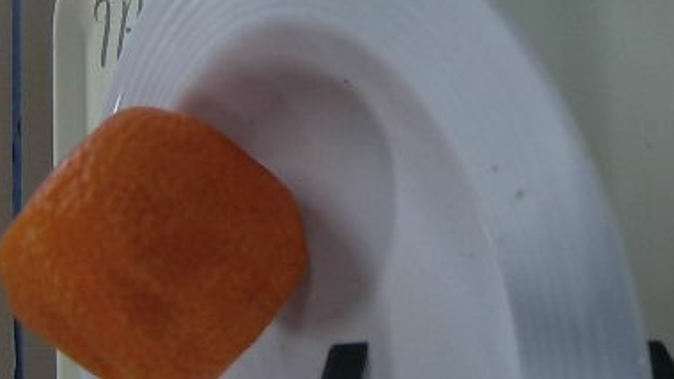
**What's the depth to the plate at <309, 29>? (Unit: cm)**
17.0 cm.

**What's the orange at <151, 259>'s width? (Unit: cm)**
6.2 cm.

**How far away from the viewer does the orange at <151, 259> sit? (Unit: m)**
0.187 m.

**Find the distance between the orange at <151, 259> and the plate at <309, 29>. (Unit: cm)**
6.6 cm.

